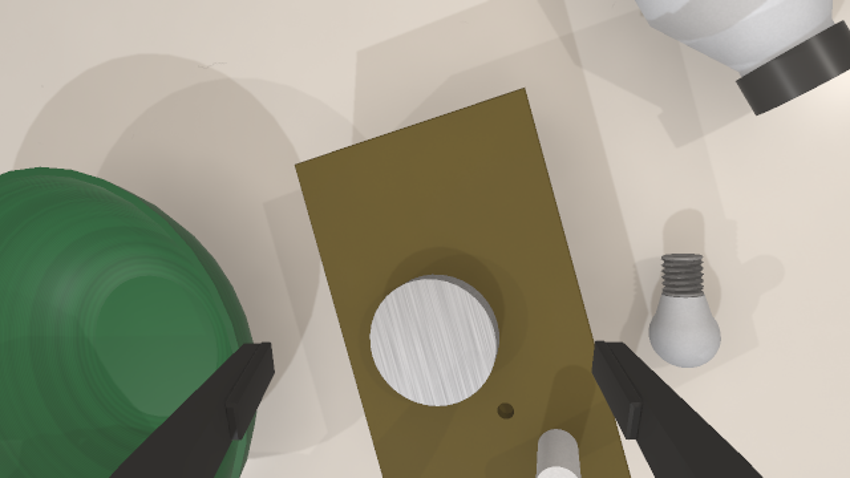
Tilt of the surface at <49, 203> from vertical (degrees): 28 deg
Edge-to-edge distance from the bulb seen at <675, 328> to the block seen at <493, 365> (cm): 1.9 cm
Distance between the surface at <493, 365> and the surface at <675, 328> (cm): 6.7 cm
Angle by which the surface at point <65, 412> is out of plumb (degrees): 47 deg
